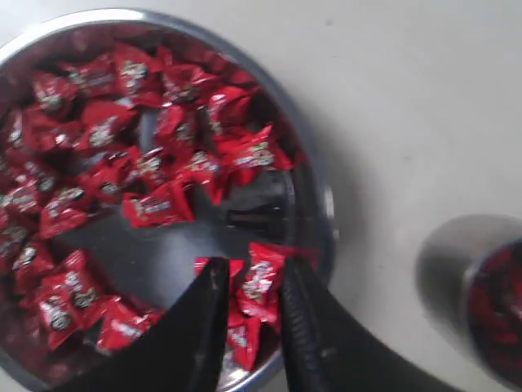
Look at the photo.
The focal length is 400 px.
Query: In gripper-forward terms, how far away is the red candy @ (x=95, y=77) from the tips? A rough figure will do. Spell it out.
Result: fifteen centimetres
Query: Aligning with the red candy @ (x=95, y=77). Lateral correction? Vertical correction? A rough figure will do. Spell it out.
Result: ten centimetres left, four centimetres up
